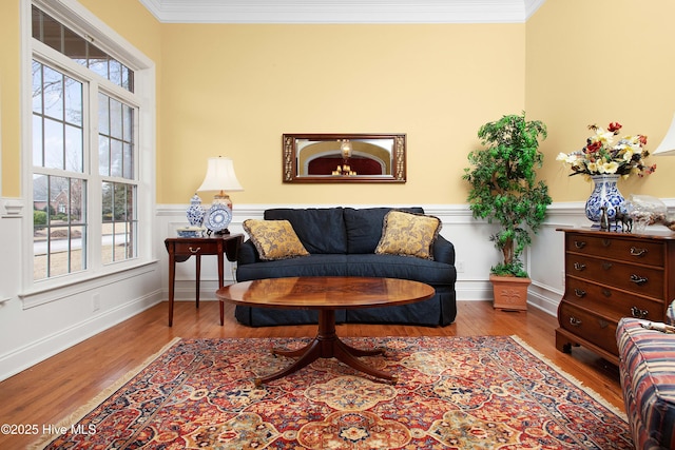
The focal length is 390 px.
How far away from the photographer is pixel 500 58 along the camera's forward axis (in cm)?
397

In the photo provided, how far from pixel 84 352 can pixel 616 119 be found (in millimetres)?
3821

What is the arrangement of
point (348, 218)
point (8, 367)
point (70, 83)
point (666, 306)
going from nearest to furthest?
1. point (666, 306)
2. point (8, 367)
3. point (70, 83)
4. point (348, 218)

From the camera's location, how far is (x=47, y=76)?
101 inches

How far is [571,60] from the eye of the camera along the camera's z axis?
323 cm

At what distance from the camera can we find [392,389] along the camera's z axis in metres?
1.92

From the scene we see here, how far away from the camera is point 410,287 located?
6.99 ft

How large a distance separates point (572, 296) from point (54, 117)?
355 cm

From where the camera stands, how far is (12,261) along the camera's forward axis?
2.18 m

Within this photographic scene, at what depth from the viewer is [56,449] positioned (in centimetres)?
144

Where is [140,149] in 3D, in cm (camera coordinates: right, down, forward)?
(-187, -72, 374)

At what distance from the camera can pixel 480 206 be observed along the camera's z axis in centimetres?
371

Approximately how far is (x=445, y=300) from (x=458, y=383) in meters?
1.08

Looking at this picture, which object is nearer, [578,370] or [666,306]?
[666,306]

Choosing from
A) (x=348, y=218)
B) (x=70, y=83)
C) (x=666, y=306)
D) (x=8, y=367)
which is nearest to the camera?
(x=666, y=306)

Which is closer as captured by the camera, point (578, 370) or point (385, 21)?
point (578, 370)

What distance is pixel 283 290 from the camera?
2.06 meters

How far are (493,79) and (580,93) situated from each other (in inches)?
40.4

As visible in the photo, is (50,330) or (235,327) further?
(235,327)

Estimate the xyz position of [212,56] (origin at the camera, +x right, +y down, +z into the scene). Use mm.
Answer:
(-1267, -1711, 3984)

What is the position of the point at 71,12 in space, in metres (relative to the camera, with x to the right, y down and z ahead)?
(-1.79, -1.43, 2.64)

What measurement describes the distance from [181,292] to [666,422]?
3861 millimetres

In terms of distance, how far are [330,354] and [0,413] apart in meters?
1.48
